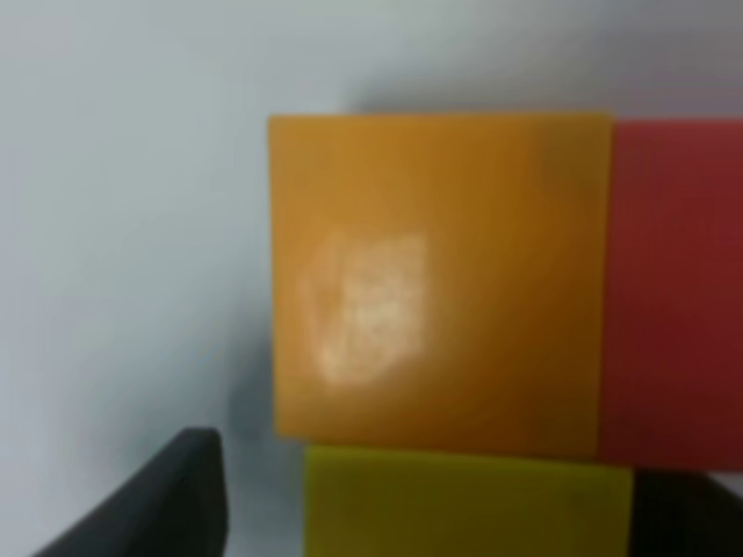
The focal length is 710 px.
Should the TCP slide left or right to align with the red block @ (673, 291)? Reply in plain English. In this image, the red block @ (673, 291) sits on the gripper's right.
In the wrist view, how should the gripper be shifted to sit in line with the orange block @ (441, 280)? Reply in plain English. You point straight at the orange block @ (441, 280) after moving 6 millimetres right and 38 millimetres up.
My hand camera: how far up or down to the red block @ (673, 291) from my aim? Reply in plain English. In the end effector frame, the vertical misalignment between the approach axis and the red block @ (673, 291) is 38 millimetres up.
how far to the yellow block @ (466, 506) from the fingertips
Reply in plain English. Straight-line range from the fingertips to the yellow block @ (466, 506): 26 millimetres.
